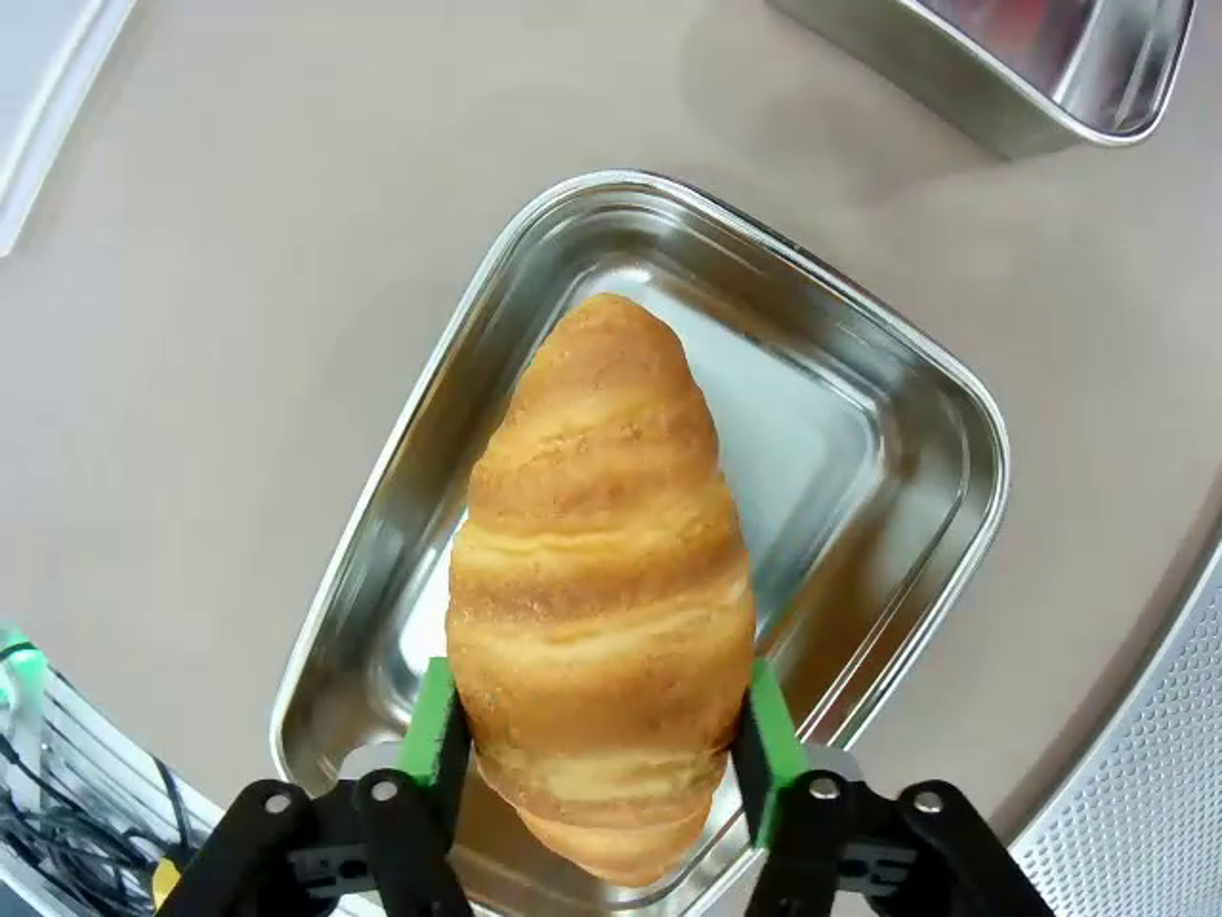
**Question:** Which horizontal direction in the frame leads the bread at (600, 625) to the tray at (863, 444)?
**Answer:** Right

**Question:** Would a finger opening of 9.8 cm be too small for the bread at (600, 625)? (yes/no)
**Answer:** No

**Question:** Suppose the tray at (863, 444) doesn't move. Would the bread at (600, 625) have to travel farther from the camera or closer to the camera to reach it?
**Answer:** Farther

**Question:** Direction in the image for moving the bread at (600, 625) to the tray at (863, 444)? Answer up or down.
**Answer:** Up

